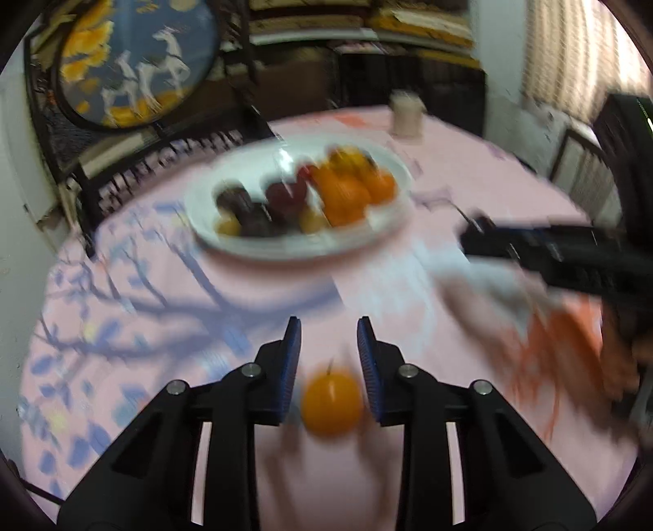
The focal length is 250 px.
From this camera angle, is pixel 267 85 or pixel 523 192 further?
pixel 267 85

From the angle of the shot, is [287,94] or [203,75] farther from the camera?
[287,94]

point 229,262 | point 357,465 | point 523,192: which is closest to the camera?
point 357,465

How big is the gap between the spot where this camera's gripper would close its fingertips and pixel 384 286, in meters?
0.083

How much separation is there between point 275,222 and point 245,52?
1.227 feet

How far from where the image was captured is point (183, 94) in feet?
0.986

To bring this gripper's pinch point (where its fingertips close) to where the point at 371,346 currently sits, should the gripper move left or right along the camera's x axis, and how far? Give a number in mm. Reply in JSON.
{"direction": "right", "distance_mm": 18}

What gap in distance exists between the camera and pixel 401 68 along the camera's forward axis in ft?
5.582

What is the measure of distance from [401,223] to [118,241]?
0.374m

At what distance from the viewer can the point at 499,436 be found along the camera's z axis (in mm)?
42

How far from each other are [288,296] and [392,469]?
14.6 centimetres

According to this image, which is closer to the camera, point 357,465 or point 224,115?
point 357,465

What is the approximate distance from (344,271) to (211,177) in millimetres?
215

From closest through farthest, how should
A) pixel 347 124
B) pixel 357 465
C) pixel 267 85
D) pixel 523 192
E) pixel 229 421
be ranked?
1. pixel 229 421
2. pixel 357 465
3. pixel 523 192
4. pixel 347 124
5. pixel 267 85

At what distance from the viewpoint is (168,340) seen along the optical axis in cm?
16.5

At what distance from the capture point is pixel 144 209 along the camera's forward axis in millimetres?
305

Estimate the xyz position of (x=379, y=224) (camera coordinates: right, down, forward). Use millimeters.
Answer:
(43, -27, 197)

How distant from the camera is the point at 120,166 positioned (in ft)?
0.925

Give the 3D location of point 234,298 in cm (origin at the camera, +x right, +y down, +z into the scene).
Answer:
(-7.5, 3.2, 19.4)

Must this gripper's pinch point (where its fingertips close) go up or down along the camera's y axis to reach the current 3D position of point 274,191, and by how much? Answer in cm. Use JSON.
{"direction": "up", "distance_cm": 9.0}

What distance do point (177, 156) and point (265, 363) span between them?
422 millimetres

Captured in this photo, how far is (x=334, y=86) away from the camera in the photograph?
957mm

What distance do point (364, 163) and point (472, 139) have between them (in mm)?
377

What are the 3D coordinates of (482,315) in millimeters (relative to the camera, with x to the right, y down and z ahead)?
(124, 45, 168)

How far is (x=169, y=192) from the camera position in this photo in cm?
33.2

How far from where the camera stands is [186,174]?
0.376 m

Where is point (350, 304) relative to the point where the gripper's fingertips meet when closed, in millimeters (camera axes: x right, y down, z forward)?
(18, 0, 56)
